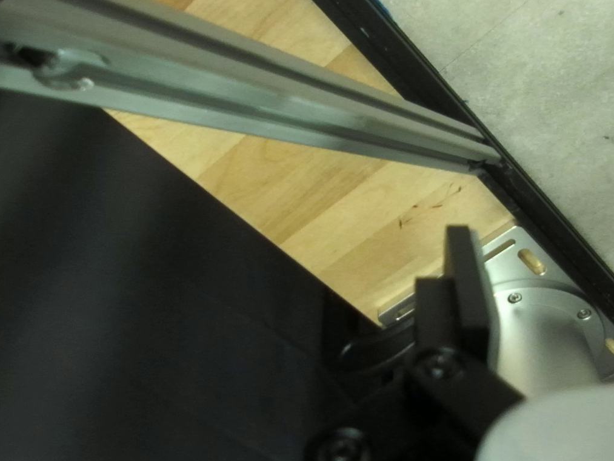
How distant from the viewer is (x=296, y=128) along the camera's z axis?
211 mm

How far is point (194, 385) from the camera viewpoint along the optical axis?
1.592ft

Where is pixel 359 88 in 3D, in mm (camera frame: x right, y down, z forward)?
(19, -52, 236)

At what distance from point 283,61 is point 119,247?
31.1 cm

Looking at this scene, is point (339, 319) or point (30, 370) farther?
point (339, 319)

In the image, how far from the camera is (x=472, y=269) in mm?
124

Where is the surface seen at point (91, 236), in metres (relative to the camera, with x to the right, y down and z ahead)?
(-0.145, 0.004, 0.461)

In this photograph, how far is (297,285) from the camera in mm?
512

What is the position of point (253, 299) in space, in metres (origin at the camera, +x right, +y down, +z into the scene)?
(-0.041, 0.054, 0.515)

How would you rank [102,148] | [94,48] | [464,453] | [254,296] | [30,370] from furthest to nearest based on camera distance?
[254,296], [102,148], [30,370], [94,48], [464,453]

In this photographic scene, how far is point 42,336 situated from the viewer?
0.42 metres

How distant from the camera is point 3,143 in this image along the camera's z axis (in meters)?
0.45

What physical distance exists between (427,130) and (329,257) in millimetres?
186

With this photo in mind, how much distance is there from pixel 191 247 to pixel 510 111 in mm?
249

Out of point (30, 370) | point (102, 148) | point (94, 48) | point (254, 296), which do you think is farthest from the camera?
point (254, 296)

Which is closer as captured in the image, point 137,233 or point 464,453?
point 464,453

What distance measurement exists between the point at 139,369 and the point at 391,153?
0.27m

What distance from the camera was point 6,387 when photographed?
393mm

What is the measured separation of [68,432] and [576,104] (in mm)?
360

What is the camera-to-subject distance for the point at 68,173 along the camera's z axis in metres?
0.46

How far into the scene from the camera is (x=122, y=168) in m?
0.46

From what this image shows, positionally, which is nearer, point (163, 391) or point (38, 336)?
point (38, 336)

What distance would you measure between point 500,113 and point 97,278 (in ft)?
0.93
